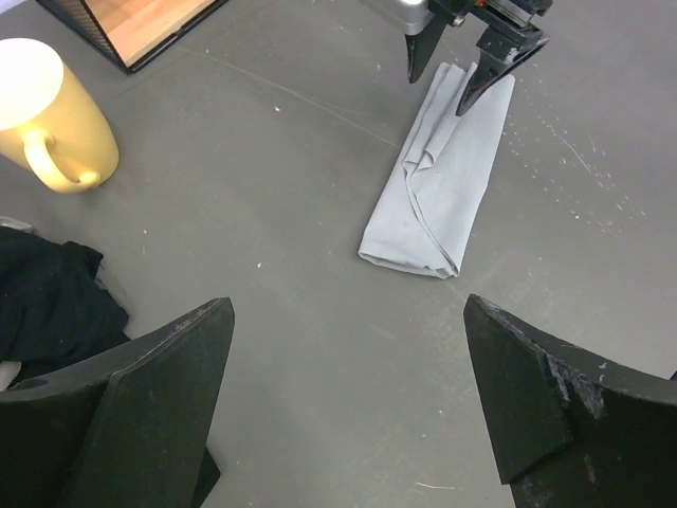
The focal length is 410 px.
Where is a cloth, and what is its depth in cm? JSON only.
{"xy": [417, 233], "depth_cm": 35.2}
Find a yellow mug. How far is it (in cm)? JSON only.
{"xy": [55, 131], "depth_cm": 29.3}
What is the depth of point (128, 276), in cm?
34.4
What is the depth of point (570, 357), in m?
0.09
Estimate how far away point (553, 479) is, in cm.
8.4
